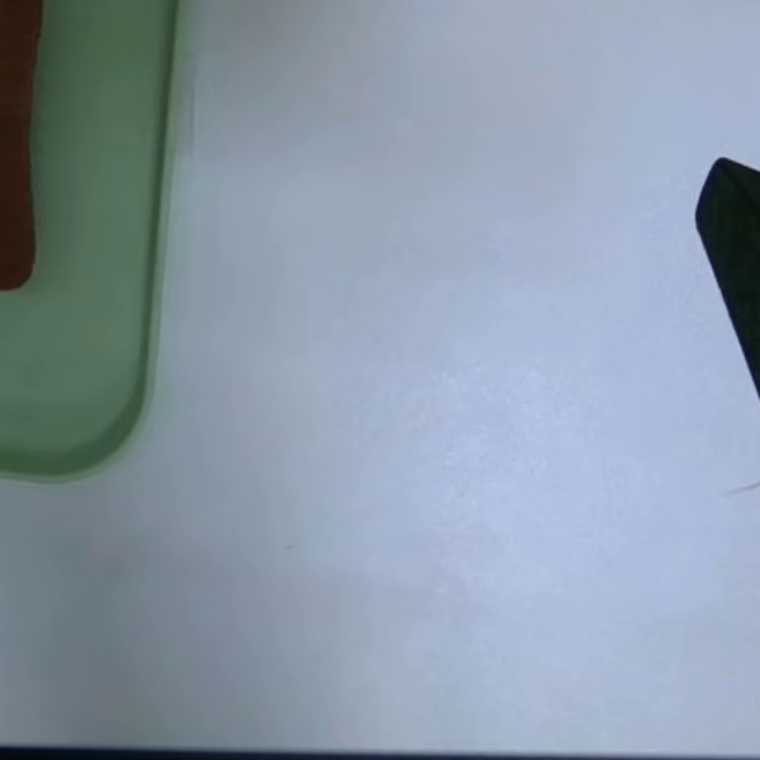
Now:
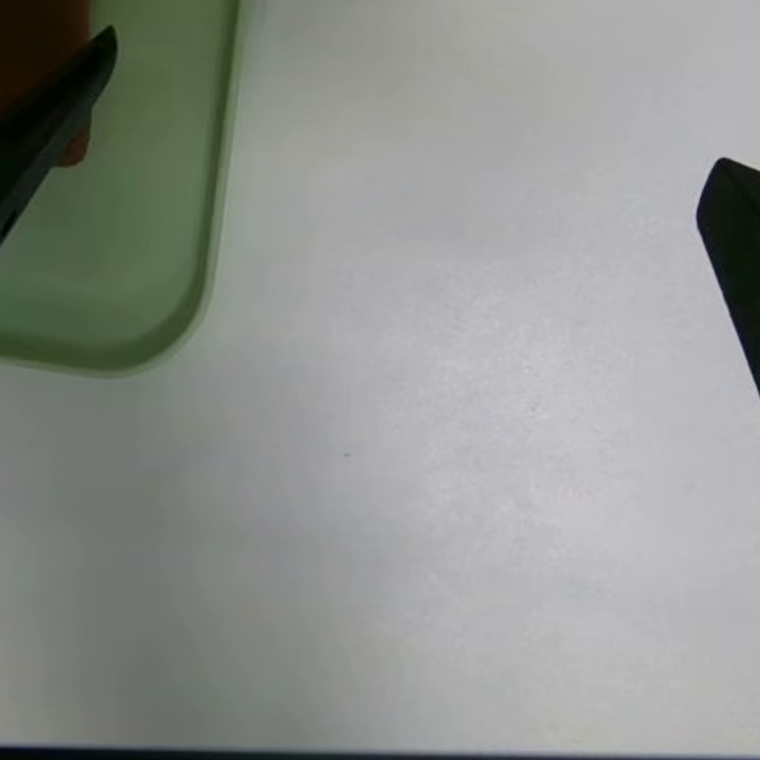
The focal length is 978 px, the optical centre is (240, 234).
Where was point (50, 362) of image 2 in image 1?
[5, 470]
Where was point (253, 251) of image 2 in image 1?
[192, 357]
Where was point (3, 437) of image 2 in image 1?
out of view
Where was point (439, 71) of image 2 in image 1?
[356, 184]
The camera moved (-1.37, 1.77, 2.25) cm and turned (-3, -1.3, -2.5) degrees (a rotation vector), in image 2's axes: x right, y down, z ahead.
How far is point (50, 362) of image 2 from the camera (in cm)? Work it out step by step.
Same point in image 1: (5, 470)
Lens distortion: small
Corrected for the turn = (5, 470) rotated by (3, 1.3, 2.5) degrees = (22, 406)
Disparity in y = 406 - 362 = 44 px
Pixels from centre = 406 - 234 = 172 px
Depth = (focal length * move down - pixels from centre * move ahead) / disparity = (978 * 1.77 - 172 * 2.25) / 44 = (1731.06 - 387) / 44 = 1344.06 / 44 = 30.5 cm
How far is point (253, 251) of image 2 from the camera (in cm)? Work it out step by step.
Same point in image 1: (192, 357)
Lens distortion: small
Corrected for the turn = (192, 357) rotated by (3, 1.3, 2.5) degrees = (210, 303)
Disparity in y = 303 - 251 = 52 px
Pixels from centre = 303 - 234 = 69 px
Depth = (focal length * move down - pixels from centre * move ahead) / disparity = (978 * 1.77 - 69 * 2.25) / 52 = (1731.06 - 155.25) / 52 = 1575.81 / 52 = 30.3 cm
